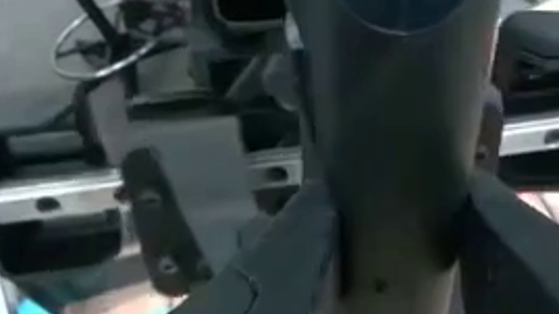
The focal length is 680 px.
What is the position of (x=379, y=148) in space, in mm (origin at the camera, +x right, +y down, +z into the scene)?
(13, -1, 88)

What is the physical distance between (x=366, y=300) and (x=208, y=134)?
0.075 m

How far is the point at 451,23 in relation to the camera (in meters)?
0.078

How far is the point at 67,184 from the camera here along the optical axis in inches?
7.52

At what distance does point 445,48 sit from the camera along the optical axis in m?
0.080

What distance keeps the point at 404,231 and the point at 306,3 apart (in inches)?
1.37

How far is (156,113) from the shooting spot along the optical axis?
0.170 m

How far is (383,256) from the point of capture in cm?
9.7

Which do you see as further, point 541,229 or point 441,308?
point 441,308

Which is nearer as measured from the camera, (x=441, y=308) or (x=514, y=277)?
(x=514, y=277)

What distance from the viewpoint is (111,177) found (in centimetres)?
19.2

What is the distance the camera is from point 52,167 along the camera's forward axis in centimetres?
19.6

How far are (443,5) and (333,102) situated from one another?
19 mm

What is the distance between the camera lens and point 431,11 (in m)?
0.078

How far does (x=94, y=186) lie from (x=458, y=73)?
0.429 ft

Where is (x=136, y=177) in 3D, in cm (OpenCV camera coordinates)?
(-3.4, 0.5, 16.8)

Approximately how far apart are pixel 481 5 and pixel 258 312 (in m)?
0.044

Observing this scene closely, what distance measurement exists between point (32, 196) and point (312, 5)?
0.130 m

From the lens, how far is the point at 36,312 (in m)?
0.599

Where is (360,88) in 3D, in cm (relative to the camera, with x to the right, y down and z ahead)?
(1.0, -0.9, 8.4)
